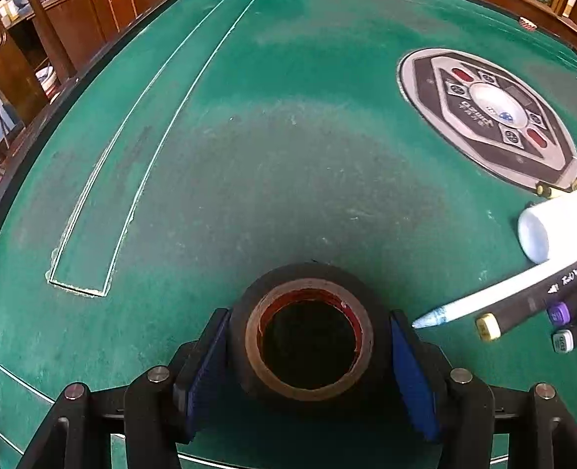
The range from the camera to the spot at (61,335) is 122 millimeters.
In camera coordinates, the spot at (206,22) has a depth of 276 millimeters.
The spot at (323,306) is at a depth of 122 millimeters.
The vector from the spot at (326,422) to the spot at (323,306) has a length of 49 millimeters.
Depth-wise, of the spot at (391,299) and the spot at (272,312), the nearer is the spot at (272,312).
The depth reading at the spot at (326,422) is 107 millimeters.
